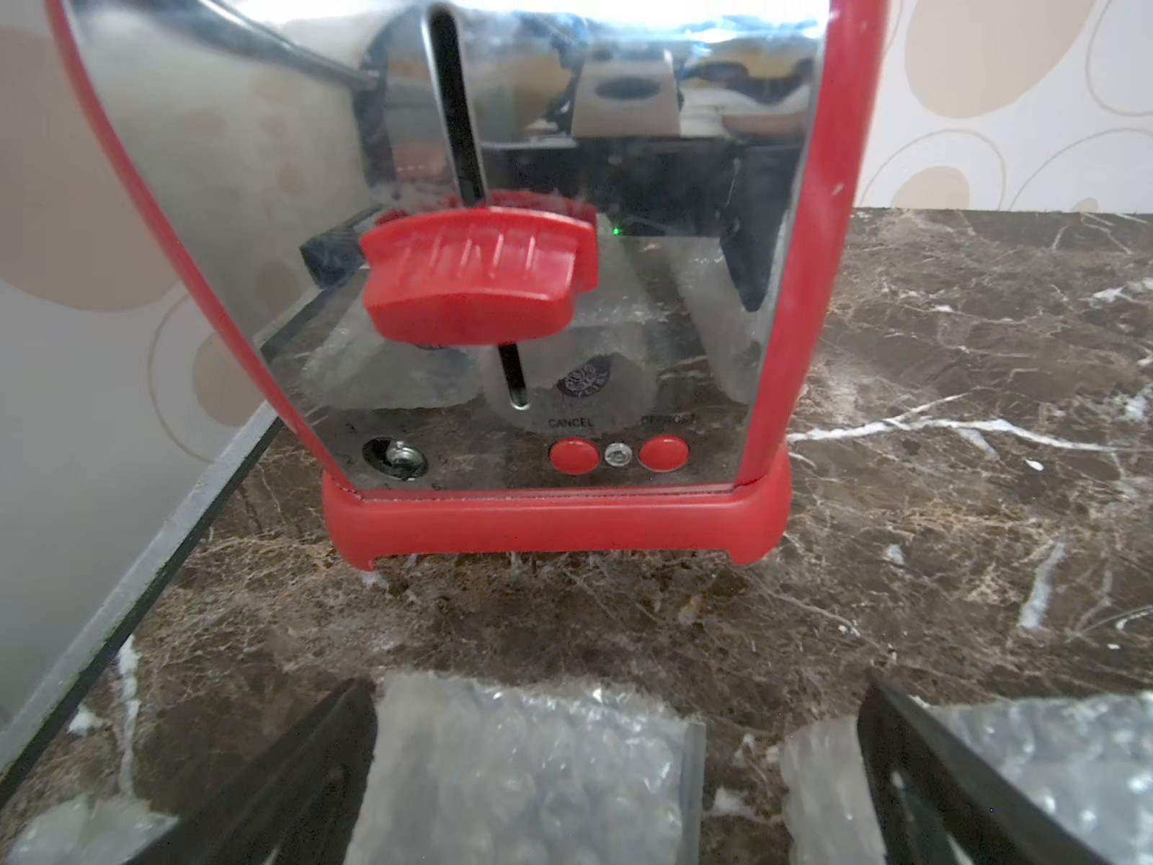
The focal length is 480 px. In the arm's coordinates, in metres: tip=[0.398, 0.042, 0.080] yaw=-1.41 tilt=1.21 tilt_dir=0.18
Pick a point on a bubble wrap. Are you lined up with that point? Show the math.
Bubble wrap: at (509, 776)
Going straight down, the gripper lands at: (630, 779)
Gap right in the image ≈ -0.038 m
Gap up in the image ≈ 0.001 m
Image right, in the arm's axes = (cos(yaw), sin(yaw)) = (cos(-1.41), sin(-1.41)) = (0.160, -0.987)
Image up, in the arm's axes = (-sin(yaw), cos(yaw)) = (0.987, 0.160)
Move = gap right · image right + gap up · image up = -0.038 · (0.160, -0.987) + 0.001 · (0.987, 0.160) = (-0.005, 0.038) m
Target = tip + move = (0.398, 0.042) + (-0.005, 0.038) = (0.393, 0.080) m
Length of the move = √((-0.005)² + 0.038²) = 0.038 m
Lined up (within 0.02 m)? 0.038 ≥ 0.02, so no
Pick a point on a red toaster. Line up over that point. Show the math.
Red toaster: at (500, 220)
Going straight down, the gripper lands at: (630, 779)
Gap right in the image ≈ -0.020 m
Gap up in the image ≈ 0.067 m
Image right, in the arm's axes = (cos(yaw), sin(yaw)) = (cos(-1.41), sin(-1.41)) = (0.160, -0.987)
Image up, in the arm's axes = (-sin(yaw), cos(yaw)) = (0.987, 0.160)
Move = gap right · image right + gap up · image up = -0.020 · (0.160, -0.987) + 0.067 · (0.987, 0.160) = (0.063, 0.030) m
Target = tip + move = (0.398, 0.042) + (0.063, 0.030) = (0.461, 0.072) m
Length of the move = √(0.063² + 0.030²) = 0.070 m
Already lined up (within 0.02 m)? 0.070 ≥ 0.02, so no
